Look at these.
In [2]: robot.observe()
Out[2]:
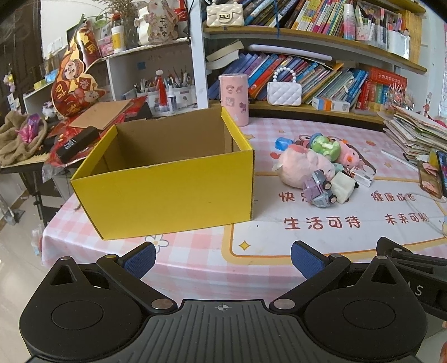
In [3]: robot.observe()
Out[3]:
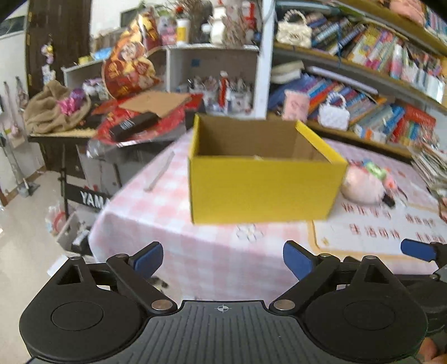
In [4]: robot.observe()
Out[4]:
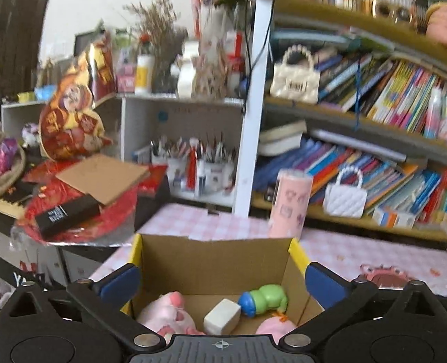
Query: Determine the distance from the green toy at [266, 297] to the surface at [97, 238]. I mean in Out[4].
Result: 14.2 in
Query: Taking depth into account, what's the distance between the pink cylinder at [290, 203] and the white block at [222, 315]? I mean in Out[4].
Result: 12.6 in
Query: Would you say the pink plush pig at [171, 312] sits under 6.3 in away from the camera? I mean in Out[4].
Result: no
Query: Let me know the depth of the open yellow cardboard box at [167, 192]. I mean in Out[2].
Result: 10.1 in
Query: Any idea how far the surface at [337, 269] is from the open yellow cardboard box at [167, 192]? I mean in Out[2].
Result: 8.6 in
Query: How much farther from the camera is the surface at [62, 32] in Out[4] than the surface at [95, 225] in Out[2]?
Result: 27.4 in
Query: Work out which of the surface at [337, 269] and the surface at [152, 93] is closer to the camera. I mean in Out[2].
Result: the surface at [337, 269]
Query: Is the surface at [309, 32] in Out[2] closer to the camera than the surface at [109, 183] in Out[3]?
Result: yes
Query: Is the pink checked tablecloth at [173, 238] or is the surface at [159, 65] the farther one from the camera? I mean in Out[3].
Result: the surface at [159, 65]
